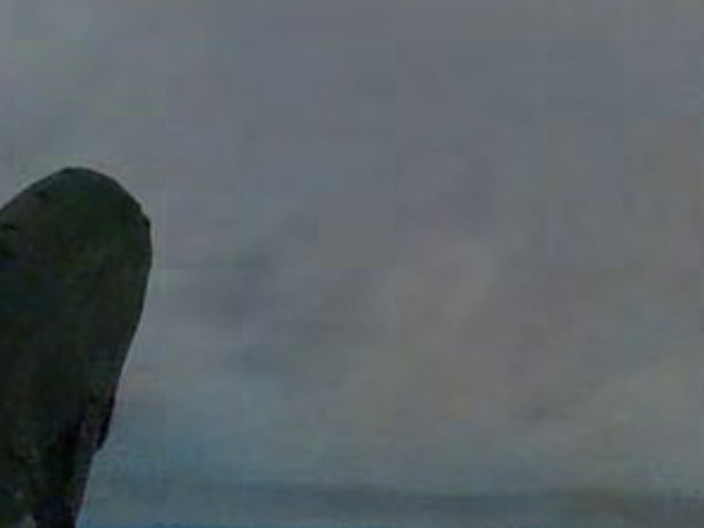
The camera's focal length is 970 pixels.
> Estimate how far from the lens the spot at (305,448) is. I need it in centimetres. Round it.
17
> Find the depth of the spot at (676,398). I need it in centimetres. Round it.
19
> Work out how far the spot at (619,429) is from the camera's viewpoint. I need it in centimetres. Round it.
18
